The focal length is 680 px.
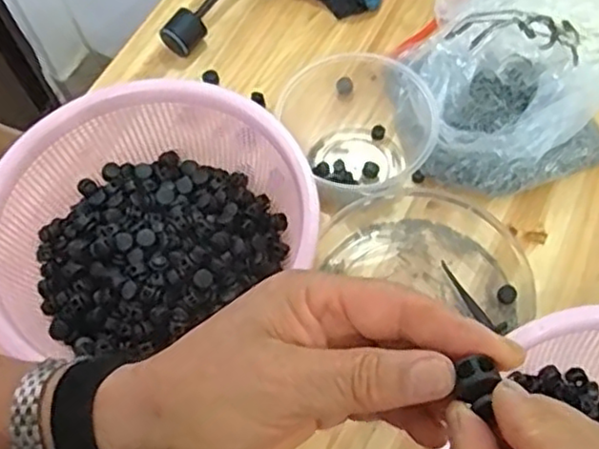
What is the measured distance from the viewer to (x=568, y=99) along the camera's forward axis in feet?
2.01

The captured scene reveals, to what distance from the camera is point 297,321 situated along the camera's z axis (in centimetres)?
24.6

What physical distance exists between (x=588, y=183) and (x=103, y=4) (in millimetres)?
1291

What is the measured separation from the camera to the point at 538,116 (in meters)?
0.61

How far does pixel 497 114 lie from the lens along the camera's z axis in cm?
69.0

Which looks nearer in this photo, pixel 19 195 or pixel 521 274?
pixel 521 274

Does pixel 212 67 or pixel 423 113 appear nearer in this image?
pixel 423 113

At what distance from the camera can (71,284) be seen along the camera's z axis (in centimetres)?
61.4

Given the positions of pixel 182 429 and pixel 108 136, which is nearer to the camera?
pixel 182 429

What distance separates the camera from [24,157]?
62.1cm

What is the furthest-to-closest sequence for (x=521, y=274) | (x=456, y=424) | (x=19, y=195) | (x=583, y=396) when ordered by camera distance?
1. (x=19, y=195)
2. (x=521, y=274)
3. (x=583, y=396)
4. (x=456, y=424)

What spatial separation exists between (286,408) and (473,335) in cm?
6.9

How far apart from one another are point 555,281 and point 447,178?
140 millimetres

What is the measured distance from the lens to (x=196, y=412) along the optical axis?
236 mm

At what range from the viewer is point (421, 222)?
65.4 cm

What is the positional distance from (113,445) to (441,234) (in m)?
0.45

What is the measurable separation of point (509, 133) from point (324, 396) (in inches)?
17.83

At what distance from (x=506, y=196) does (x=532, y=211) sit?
1.17 inches

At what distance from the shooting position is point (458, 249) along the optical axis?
0.64 m

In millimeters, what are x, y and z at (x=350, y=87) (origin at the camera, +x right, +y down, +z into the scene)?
(55, -145, 734)

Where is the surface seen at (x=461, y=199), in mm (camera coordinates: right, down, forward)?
(155, -24, 648)

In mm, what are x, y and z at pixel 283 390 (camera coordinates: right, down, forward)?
(-5, 57, 229)

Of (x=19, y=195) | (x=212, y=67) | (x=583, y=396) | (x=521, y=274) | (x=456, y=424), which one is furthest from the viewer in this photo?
(x=212, y=67)
